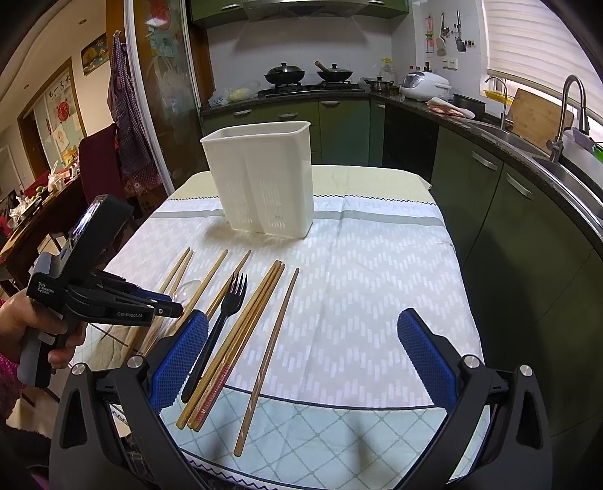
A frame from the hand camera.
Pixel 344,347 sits 21.5 centimetres from the camera.
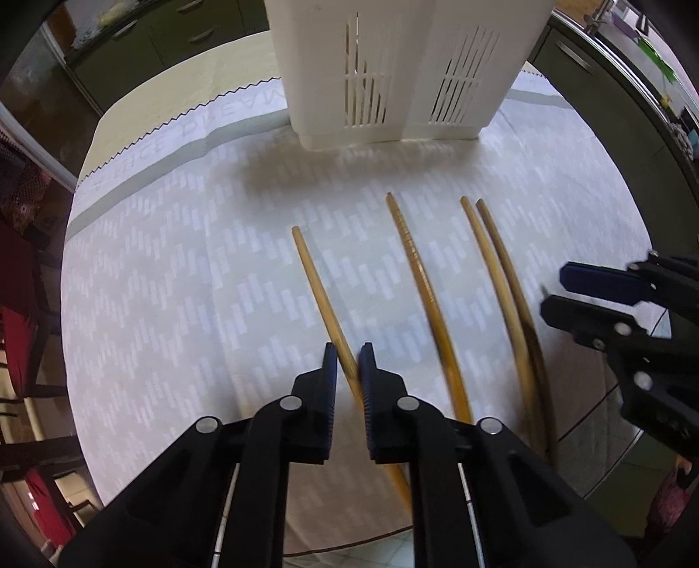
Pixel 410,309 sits 13.5 centimetres from the camera.
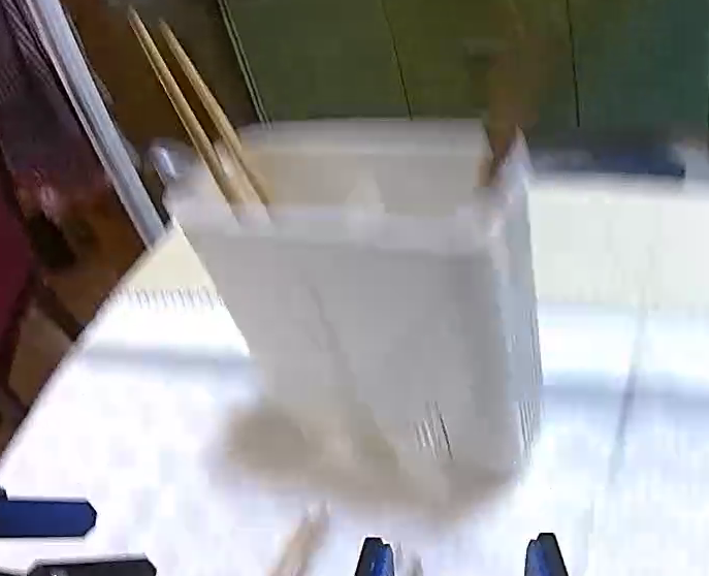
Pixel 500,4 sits 154.5 centimetres from the camera.
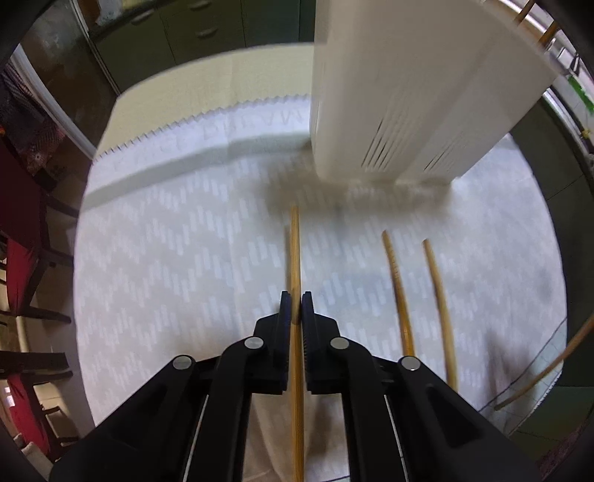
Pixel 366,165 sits 14.7 centimetres from the camera.
